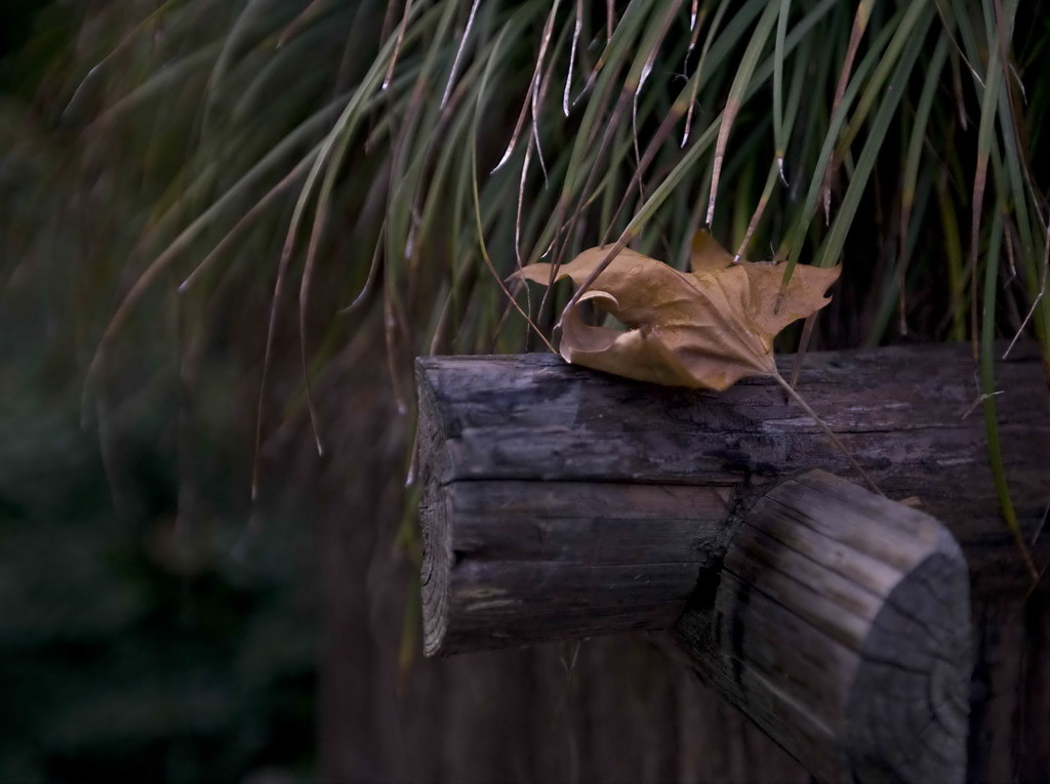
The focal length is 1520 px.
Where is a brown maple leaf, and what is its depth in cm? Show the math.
Position in the image: (688, 317)
Edges: (518, 276), (820, 307)
Size in the image = sqrt((820 - 518)^2 + (307 - 276)^2) = 304 px
Actual size ≈ 14.2 cm
Depth = focal length * actual size / size in the image = 1520 * 14.2 / 304 = 71.0 cm
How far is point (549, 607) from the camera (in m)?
0.689
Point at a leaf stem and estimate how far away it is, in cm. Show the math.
Position in the image: (826, 430)
Edges: (773, 369), (883, 495)
Size in the image = sqrt((883 - 773)^2 + (495 - 369)^2) = 167 px
Actual size ≈ 7.8 cm
Depth = focal length * actual size / size in the image = 1520 * 7.8 / 167 = 71.0 cm
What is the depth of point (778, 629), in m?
0.659
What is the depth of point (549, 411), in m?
0.681
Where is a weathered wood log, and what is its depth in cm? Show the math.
Position in the image: (561, 559)
Edges: (422, 579), (723, 535)
Size in the image = sqrt((723 - 422)^2 + (579 - 535)^2) = 304 px
Actual size ≈ 13.7 cm
Depth = focal length * actual size / size in the image = 1520 * 13.7 / 304 = 68.5 cm
